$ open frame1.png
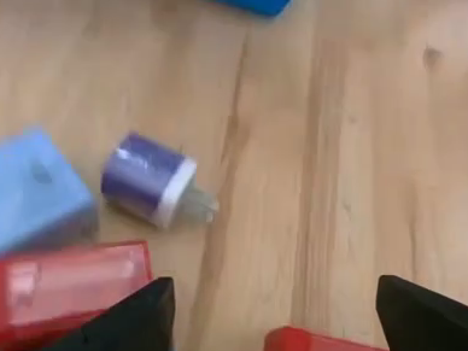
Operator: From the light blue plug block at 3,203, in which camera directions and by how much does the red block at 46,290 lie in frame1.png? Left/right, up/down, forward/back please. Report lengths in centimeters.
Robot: 2.8 to the right; 2.8 down; 2.3 back
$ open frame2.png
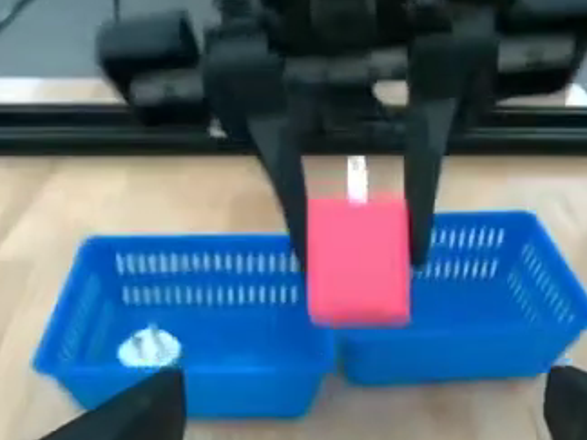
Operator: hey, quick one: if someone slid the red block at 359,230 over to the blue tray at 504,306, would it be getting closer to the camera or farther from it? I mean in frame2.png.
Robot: farther
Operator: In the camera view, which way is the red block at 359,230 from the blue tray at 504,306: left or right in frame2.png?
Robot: left
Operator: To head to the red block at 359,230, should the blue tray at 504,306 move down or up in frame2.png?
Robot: up
